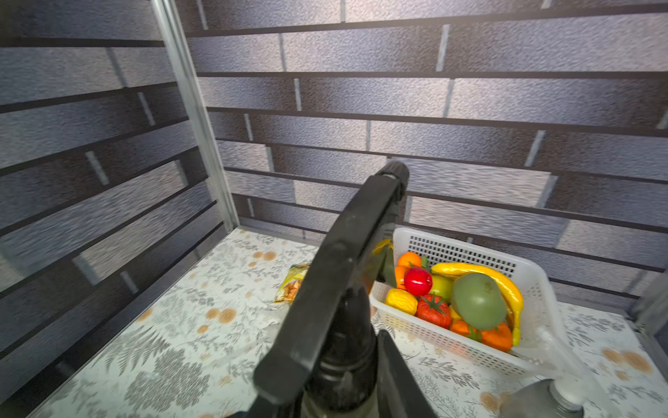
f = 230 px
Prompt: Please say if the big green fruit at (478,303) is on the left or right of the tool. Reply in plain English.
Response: From what I can see, right.

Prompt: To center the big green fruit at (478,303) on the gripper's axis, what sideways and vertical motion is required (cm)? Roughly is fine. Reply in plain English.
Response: Move 26cm right and 25cm down.

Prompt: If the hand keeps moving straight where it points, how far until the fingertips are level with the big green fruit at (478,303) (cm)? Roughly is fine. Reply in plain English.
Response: 26cm forward.

